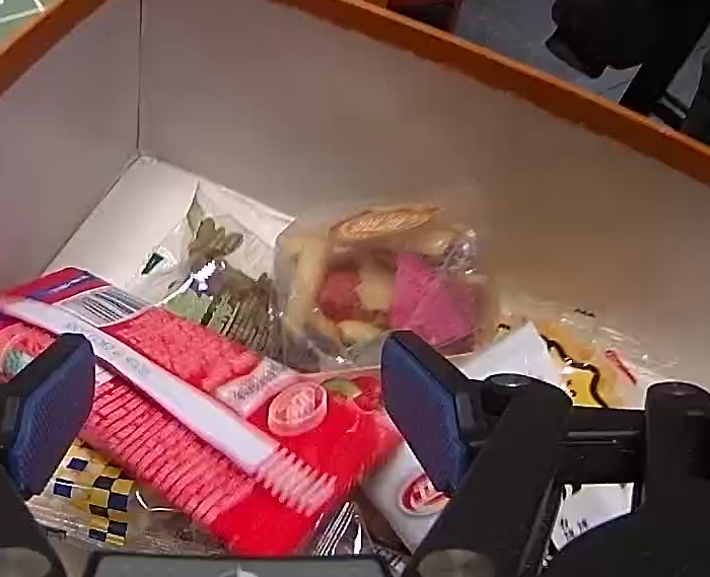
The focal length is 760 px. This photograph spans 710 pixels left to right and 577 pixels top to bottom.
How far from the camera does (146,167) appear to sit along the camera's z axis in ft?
1.027

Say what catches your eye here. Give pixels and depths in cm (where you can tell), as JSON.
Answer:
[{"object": "orange-rimmed cardboard box", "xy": [488, 70], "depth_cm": 22.9}, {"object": "red crinkly snack packet", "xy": [194, 394]}]

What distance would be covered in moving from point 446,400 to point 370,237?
0.122 meters

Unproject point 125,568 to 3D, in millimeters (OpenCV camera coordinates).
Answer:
(-20, 26, 63)

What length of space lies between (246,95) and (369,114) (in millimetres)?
48

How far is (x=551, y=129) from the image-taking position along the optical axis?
237mm

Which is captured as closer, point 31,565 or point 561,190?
point 31,565

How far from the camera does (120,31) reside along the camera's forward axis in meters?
0.246

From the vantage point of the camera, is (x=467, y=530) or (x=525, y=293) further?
(x=525, y=293)

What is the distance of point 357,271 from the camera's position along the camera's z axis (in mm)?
231

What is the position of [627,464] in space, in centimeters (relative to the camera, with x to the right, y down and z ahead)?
(3.9, 2.6, 10.2)

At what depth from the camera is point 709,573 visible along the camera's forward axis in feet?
0.204

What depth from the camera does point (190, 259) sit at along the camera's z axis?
0.267m

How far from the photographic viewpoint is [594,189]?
0.248 metres

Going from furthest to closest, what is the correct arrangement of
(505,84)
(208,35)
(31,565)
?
(208,35) → (505,84) → (31,565)

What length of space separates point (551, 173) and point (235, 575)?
0.690 feet

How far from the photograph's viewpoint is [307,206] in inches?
12.06

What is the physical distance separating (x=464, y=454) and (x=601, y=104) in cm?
15.0
